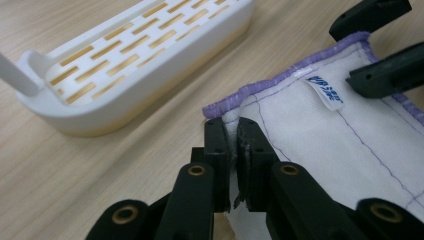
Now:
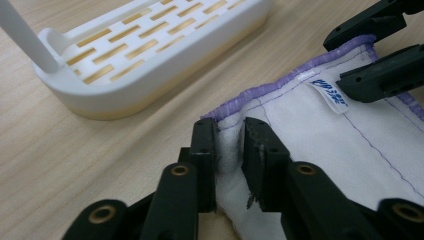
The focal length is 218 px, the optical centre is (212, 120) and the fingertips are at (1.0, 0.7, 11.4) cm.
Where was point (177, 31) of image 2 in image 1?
[158, 44]
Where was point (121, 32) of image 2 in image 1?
[103, 48]
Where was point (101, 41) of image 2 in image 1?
[83, 59]
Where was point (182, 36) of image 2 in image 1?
[163, 49]
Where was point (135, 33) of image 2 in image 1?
[117, 48]
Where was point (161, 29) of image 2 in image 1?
[142, 43]
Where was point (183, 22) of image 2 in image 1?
[164, 35]
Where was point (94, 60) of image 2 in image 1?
[77, 78]
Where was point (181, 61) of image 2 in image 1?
[160, 75]
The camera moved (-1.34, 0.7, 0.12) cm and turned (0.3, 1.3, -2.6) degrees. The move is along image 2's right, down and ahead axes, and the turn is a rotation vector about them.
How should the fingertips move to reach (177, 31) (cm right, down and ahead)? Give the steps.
In image 1: (158, 44)
Lens distortion: small
Without the rotation = (158, 44) rotated by (-0.3, -1.3, 2.6) degrees = (156, 42)
Shift in x = 156 − 177 = -21 px
Pixels from centre = 156 − 212 = -56 px
Depth = (focal length × move right − pixels from centre × move ahead) / shift = (218 × (-1.34) − (-56) × 0.12) / (-21) = (-292.12 − (-6.72)) / (-21) = -285.4 / (-21) = 13.6 cm
Right of the camera = (x − centre x) × depth / focal length = (177 − 212) × 13.6 / 218 = -2.2 cm
Down from the camera = (y − centre y) × depth / focal length = (31 − 120) × 13.6 / 218 = -5.6 cm
Offset = (right, down, depth) − fingertips = (-2.2, -5.6, 13.6) − (1.0, 0.7, 11.4) = (-3.2, -6.3, 2.2) cm
If I closed now, would that point be between the fingertips? no
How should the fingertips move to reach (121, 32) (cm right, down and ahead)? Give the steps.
In image 1: (103, 48)
Lens distortion: small
Without the rotation = (103, 48) rotated by (-0.3, -1.3, 2.6) degrees = (100, 43)
Shift in x = 100 − 121 = -21 px
Pixels from centre = 100 − 212 = -112 px
Depth = (focal length × move right − pixels from centre × move ahead) / shift = (218 × (-1.34) − (-112) × 0.12) / (-21) = (-292.12 − (-13.44)) / (-21) = -278.68 / (-21) = 13.3 cm
Right of the camera = (x − centre x) × depth / focal length = (121 − 212) × 13.3 / 218 = -5.6 cm
Down from the camera = (y − centre y) × depth / focal length = (32 − 120) × 13.3 / 218 = -5.4 cm
Offset = (right, down, depth) − fingertips = (-5.6, -5.4, 13.3) − (1.0, 0.7, 11.4) = (-6.6, -6.1, 1.9) cm
If I closed now, would that point be between the fingertips? no
